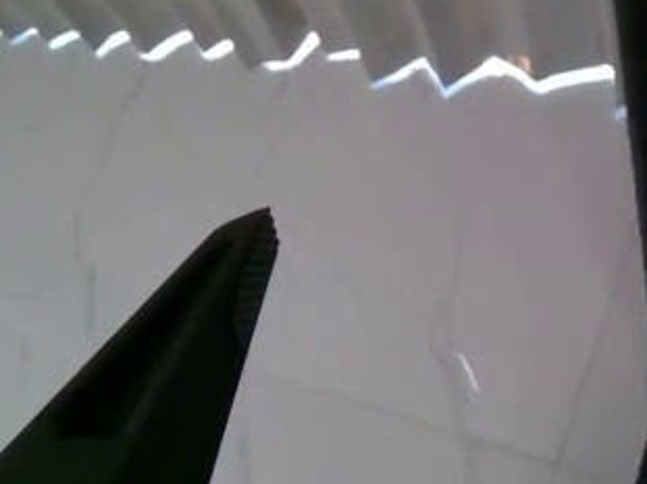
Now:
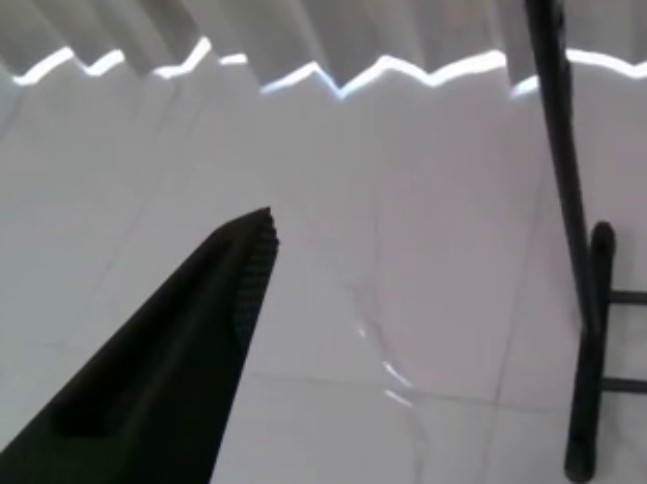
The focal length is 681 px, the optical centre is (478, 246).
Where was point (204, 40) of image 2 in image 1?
[313, 35]
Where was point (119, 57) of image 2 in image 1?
[231, 46]
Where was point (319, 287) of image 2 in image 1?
[394, 307]
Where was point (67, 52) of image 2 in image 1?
[187, 35]
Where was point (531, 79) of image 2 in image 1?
hidden
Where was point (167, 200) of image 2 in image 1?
[261, 196]
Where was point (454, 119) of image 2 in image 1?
[552, 143]
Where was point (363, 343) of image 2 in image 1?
[430, 374]
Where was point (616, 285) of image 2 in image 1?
out of view
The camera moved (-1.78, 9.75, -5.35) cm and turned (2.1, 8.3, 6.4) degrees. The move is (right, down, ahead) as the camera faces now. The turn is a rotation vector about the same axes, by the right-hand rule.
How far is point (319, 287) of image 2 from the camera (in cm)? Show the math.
In image 1: (394, 307)
Lens distortion: small
With the camera's turn undone = (394, 307) rotated by (-2.1, -8.3, -6.4) degrees = (300, 349)
Disparity in y = 349 - 287 = 62 px
Pixels from centre = 349 - 246 = 103 px
Depth = (focal length * move down - pixels from centre * move ahead) / disparity = (681 * 9.75 - 103 * (-5.35)) / 62 = (6639.75 - (-551.05)) / 62 = 7190.8 / 62 = 116.0 cm
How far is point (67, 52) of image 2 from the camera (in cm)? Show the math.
In image 1: (187, 35)
Lens distortion: small
With the camera's turn undone = (187, 35) rotated by (-2.1, -8.3, -6.4) degrees = (43, 88)
Disparity in y = 88 - 52 = 36 px
Pixels from centre = 88 - 246 = -158 px
Depth = (focal length * move down - pixels from centre * move ahead) / disparity = (681 * 9.75 - (-158) * (-5.35)) / 36 = (6639.75 - 845.3) / 36 = 5794.45 / 36 = 161.0 cm
